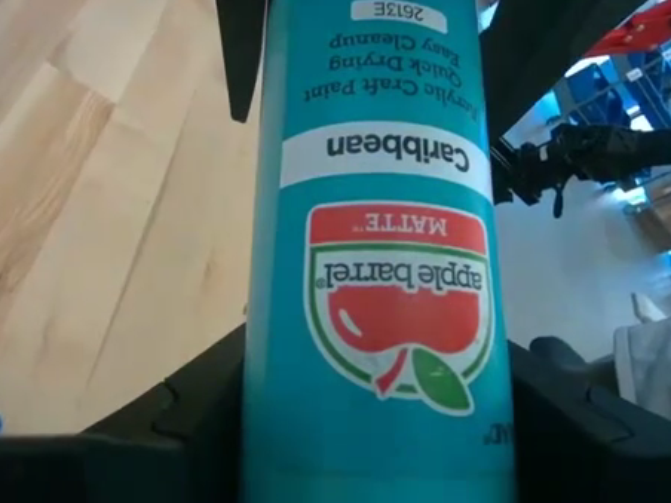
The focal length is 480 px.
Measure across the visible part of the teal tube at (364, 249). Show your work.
Real size ≈ 4.1 cm
Edges: (253, 249), (495, 249)
Apparent size = 495 - 253 = 242 px
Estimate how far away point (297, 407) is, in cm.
6.9
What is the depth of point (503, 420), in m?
0.073
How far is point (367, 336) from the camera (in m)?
0.069
